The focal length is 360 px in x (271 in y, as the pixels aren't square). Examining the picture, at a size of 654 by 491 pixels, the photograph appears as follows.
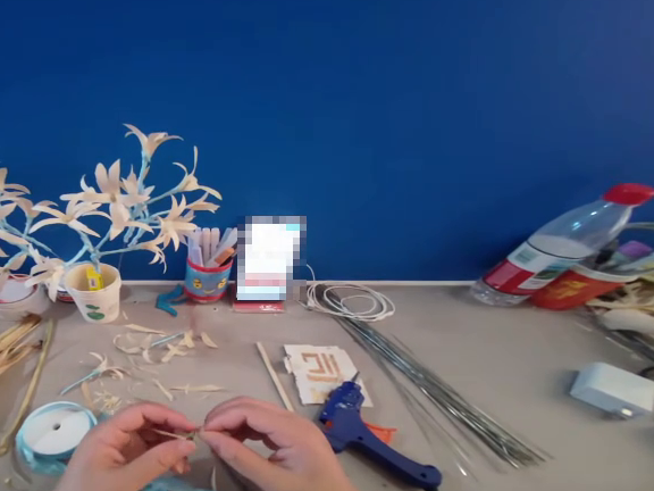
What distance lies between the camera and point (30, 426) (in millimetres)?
237

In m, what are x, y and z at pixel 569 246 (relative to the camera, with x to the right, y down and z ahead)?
(0.270, 0.013, 0.622)

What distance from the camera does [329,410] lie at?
1.266ft

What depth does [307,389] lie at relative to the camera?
41.8 centimetres

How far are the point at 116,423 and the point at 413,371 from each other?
38.4 cm

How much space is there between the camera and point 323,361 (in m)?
0.465

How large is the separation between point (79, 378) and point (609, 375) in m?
0.603

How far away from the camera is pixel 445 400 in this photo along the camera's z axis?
47.5cm

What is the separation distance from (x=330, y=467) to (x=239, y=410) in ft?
0.239

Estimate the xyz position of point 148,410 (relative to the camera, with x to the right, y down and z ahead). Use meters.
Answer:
(-0.117, 0.159, 0.218)

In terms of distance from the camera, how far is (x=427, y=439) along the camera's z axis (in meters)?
0.415

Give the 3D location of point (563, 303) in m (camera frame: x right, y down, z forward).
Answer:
(0.307, 0.121, 0.695)

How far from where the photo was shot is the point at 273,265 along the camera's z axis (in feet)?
1.700

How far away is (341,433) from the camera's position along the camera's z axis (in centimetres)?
36.1

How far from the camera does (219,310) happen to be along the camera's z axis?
1.642 feet
